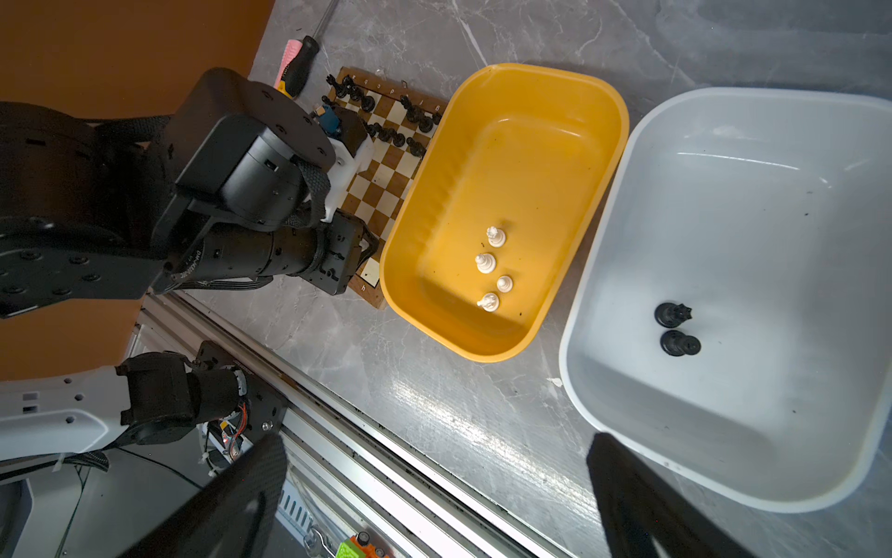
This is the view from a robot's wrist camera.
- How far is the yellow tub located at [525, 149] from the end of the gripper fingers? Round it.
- Approximately 31 centimeters.
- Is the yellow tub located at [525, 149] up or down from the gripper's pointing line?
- Go up.
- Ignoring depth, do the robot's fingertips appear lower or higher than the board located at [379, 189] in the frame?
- The robot's fingertips are lower in the frame.
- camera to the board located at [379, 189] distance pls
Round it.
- 39 centimeters or so.
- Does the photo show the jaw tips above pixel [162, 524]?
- Yes.
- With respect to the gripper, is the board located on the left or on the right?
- The answer is left.
